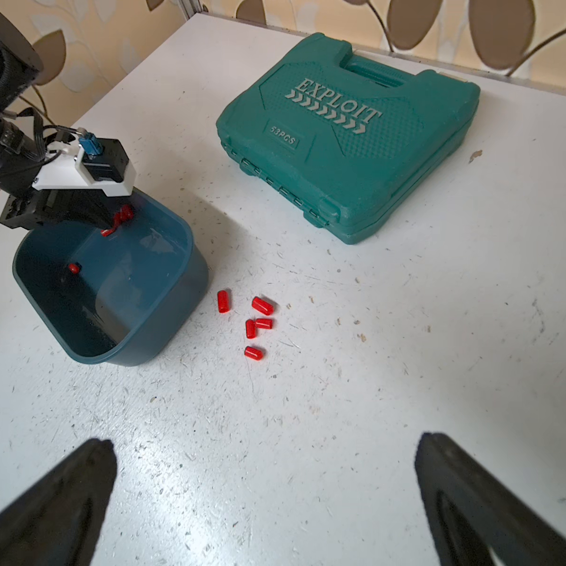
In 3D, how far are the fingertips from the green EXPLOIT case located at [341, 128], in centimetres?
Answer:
It's 32.1 centimetres.
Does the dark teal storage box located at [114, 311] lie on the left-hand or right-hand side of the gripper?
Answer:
I'd say left.
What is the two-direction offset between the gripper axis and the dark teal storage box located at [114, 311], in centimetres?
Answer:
It's 17.9 centimetres to the left and 12.1 centimetres down in the gripper's frame.
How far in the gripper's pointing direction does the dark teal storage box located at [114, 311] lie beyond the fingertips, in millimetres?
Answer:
About 268 millimetres along the axis.
